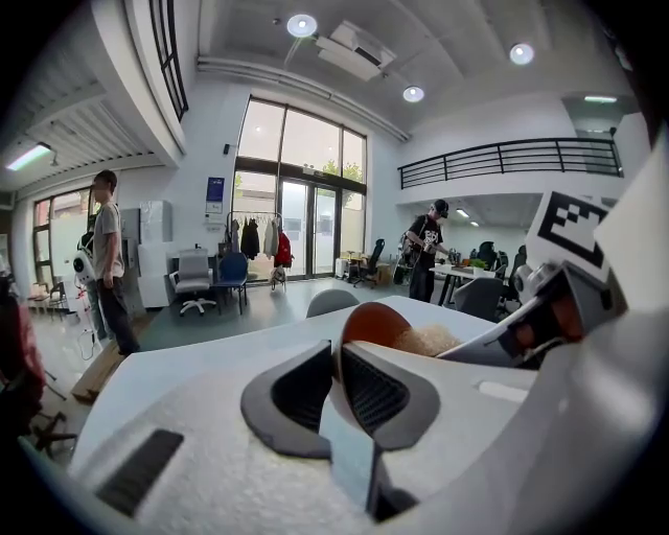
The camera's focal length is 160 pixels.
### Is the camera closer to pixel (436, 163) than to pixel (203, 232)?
no

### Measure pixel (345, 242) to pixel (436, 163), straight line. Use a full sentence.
The direct distance between pixel (345, 242) and pixel (436, 163) works out to 3.68 m.

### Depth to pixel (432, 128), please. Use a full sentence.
The estimated depth of pixel (432, 128) from the camera is 3.57 m.

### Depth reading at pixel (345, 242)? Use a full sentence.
From the lens, pixel (345, 242) is about 4.37 m away.

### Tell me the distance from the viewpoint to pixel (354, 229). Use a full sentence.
The camera depth at pixel (354, 229) is 4.51 m.

